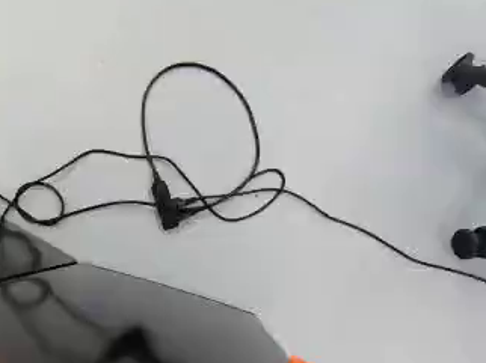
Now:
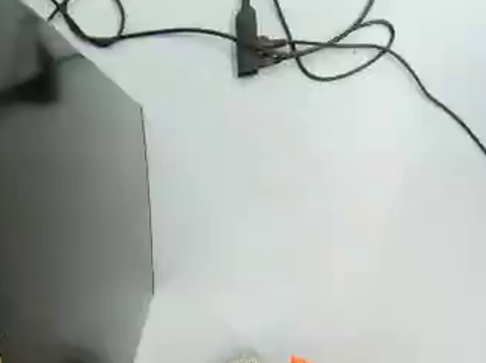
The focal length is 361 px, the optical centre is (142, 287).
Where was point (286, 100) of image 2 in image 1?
[209, 241]
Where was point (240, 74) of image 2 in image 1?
[165, 228]
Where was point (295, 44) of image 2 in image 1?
[204, 199]
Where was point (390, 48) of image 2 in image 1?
[284, 189]
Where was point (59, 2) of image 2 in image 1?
[11, 200]
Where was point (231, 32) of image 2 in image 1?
[150, 199]
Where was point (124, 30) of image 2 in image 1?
[64, 211]
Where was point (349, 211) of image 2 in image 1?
[293, 323]
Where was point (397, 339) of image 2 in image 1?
out of view
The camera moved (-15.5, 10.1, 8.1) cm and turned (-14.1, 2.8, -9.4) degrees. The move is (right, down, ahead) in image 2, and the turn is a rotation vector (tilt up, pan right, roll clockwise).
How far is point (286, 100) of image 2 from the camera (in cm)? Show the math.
Match in image 1: (209, 241)
Lens distortion: small
Without the rotation = (209, 241) rotated by (14.1, -2.8, 9.4) degrees = (209, 158)
Shift in x = 209 - 286 = -77 px
Pixels from centre = 209 - 142 = 67 px
Depth = (focal length * move right - pixels from centre * move ahead) / shift = (361 * (-15.5) - 67 * 8.1) / (-77) = (-5595.5 - 542.7) / (-77) = -6138.2 / (-77) = 79.7 cm
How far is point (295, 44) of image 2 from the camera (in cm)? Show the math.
Match in image 1: (204, 199)
Lens distortion: small
Without the rotation = (204, 199) rotated by (14.1, -2.8, 9.4) degrees = (213, 110)
Shift in x = 213 - 295 = -82 px
Pixels from centre = 213 - 142 = 71 px
Depth = (focal length * move right - pixels from centre * move ahead) / shift = (361 * (-15.5) - 71 * 8.1) / (-82) = (-5595.5 - 575.1) / (-82) = -6170.6 / (-82) = 75.3 cm
